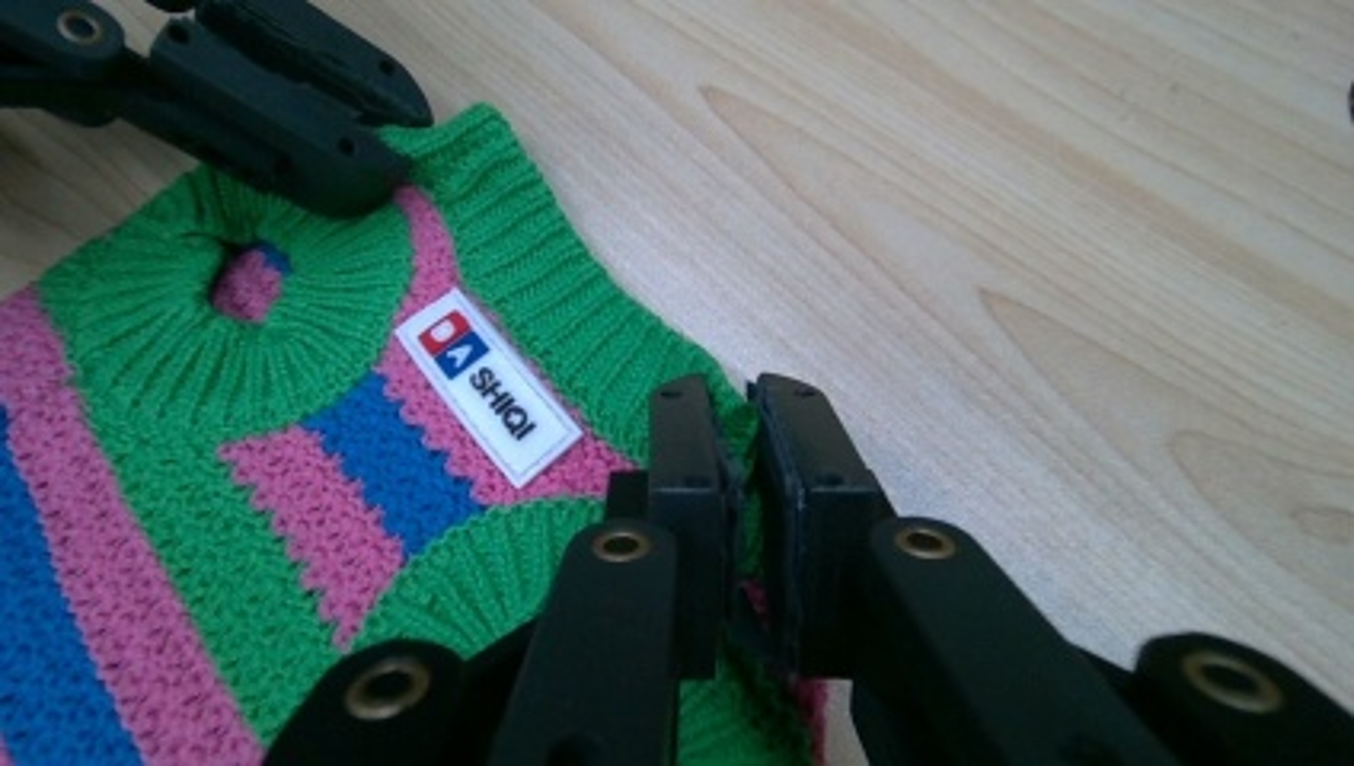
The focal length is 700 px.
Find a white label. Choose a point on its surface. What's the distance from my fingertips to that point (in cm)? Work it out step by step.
Where the fingertips would meet: at (730, 423), depth: about 11.2 cm
White label: at (486, 387), depth: about 10.6 cm
Ahead = object depth - fingertip depth = 10.6 - 11.2 = -0.6 cm
Right of the fingertips: about -3.8 cm
Down from the fingertips: about -0.6 cm
Straight-line distance = sqrt(ahead^2 + right^2 + down^2) = sqrt((-0.6)^2 + (-3.8)^2 + (-0.6)^2) = 3.9 cm
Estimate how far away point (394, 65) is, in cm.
13.3
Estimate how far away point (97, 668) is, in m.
0.089
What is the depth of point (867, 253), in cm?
13.7
